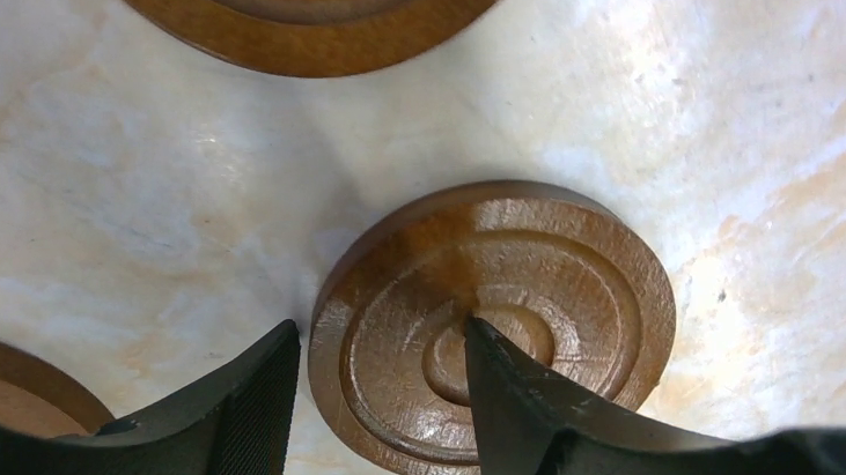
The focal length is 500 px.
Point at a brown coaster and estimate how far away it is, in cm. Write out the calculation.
Location: (508, 250)
Edge pixels: (315, 402), (648, 247)
Span in pixels = √((648 − 315)² + (402 − 247)²) = 367 px
Physical span ≈ 10.7 cm
Depth = focal length × physical span ÷ span in pixels = 500 × 10.7 ÷ 367 = 14.6 cm
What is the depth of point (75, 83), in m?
0.114
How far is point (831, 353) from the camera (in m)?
0.170
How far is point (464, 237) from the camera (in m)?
0.132
